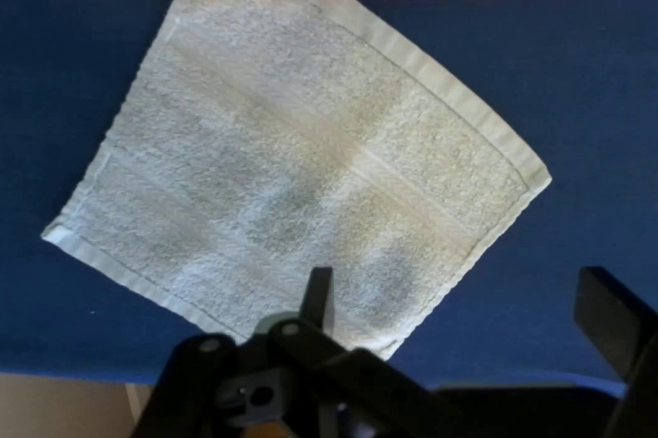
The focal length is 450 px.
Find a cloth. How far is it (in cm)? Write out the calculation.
Position in the image: (304, 152)
Edge pixels: (133, 84), (467, 270)
Span in pixels = sqrt((467 - 133)**2 + (270 - 84)**2) = 382 px
Actual span ~ 23.6 cm
Distance from the camera = focal length * actual span / span in pixels = 450 * 23.6 / 382 = 27.8 cm
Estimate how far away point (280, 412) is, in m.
0.115
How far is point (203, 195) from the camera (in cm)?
28.5
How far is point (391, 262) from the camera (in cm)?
30.1
